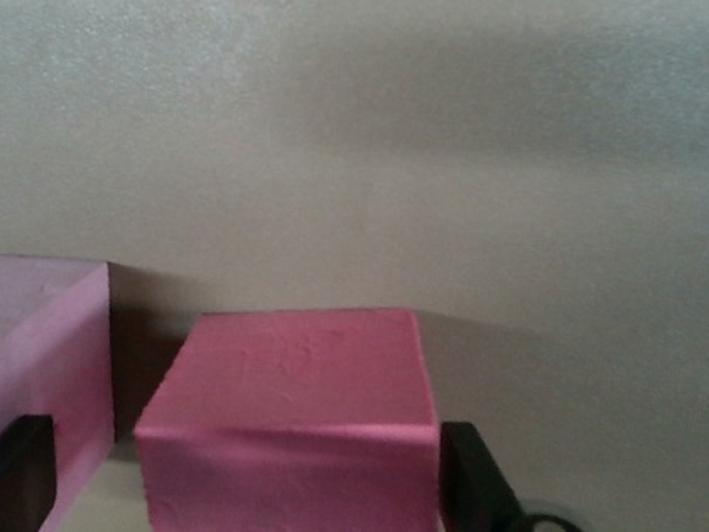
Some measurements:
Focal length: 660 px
Prompt: What planar move lines the claw up with the deeper pink cube @ x=294, y=438, no forward motion in cm? No need to be exact. Use a full sentence.
Response: The end effector points straight at the deeper pink cube @ x=294, y=438 after shifting 1 cm right and 2 cm up.

Prompt: The deeper pink cube @ x=294, y=438 — depth in cm? No need to be exact. Use a full sentence.
Response: In this image, the depth of the deeper pink cube @ x=294, y=438 is roughly 13 cm.

